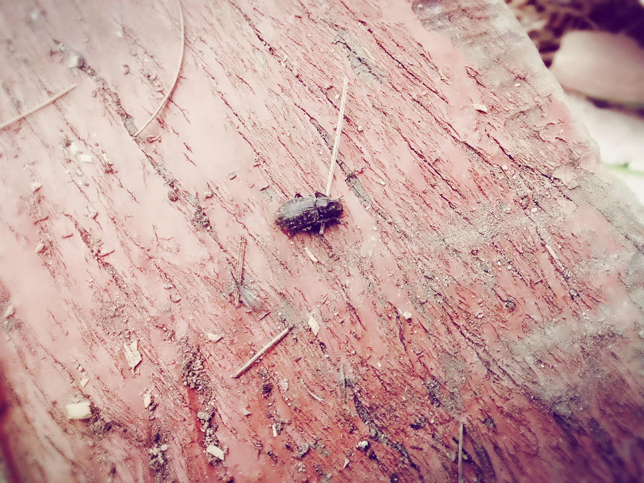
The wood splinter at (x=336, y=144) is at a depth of 5 in.
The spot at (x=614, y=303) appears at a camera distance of 4 in.
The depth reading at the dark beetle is 4 in.
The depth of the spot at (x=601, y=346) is 4 in.
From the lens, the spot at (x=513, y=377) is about 4 in away.
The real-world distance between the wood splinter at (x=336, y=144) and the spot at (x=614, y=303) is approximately 3 in.
